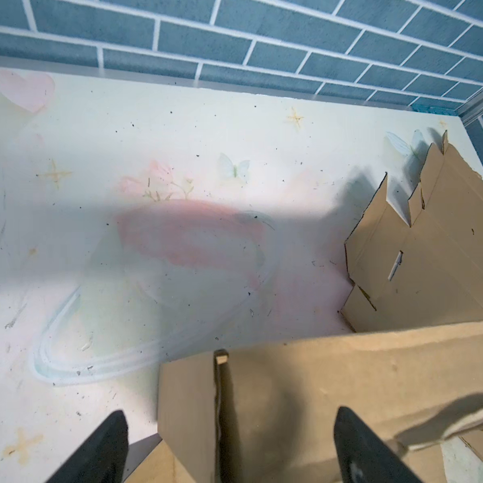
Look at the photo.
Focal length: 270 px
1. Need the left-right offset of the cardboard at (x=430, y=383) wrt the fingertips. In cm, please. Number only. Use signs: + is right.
+10.7
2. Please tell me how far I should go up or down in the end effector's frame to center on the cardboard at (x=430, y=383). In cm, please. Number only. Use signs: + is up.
-2.8
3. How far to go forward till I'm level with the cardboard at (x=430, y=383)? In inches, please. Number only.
1.5
